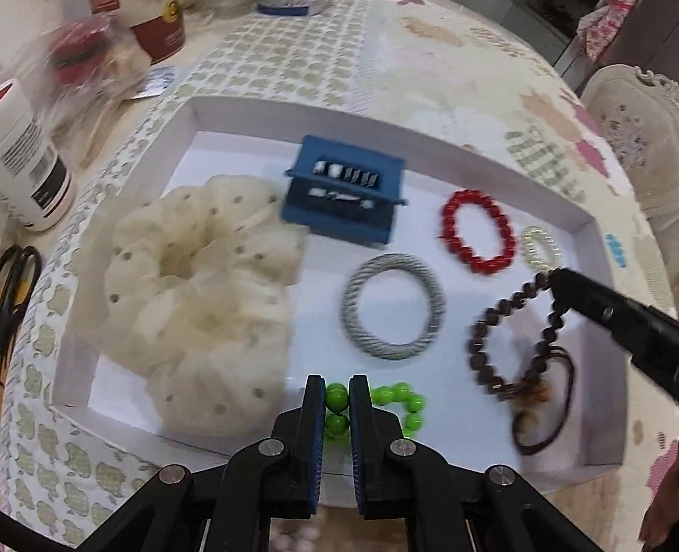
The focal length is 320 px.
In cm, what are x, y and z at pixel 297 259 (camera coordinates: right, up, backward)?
(-1.9, 0.8, -14.7)

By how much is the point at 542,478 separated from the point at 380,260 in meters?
0.17

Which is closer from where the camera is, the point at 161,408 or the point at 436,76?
the point at 161,408

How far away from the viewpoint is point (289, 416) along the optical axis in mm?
95

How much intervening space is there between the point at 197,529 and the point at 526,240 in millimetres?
255

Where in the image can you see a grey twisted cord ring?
[393,313]

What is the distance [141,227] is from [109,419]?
97 millimetres

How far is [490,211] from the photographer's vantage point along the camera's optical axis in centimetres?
21.9

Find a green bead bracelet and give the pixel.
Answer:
(393, 408)

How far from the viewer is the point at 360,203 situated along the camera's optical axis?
17.6 centimetres

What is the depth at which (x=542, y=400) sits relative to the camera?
16.1 cm

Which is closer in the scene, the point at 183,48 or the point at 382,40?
the point at 183,48

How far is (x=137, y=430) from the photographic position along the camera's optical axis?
0.399 feet

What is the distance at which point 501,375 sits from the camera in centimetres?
16.9

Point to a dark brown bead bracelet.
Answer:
(516, 339)

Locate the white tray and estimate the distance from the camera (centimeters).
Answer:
[447, 154], 20.7 centimeters

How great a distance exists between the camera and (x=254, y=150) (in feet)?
0.68

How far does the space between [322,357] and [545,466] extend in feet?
0.54

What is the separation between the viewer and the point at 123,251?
0.401 feet

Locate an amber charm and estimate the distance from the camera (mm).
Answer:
(531,406), 157 mm

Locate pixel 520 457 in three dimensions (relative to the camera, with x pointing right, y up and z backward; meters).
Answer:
(0.111, -0.108, -0.149)

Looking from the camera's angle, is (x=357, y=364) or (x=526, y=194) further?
(x=526, y=194)
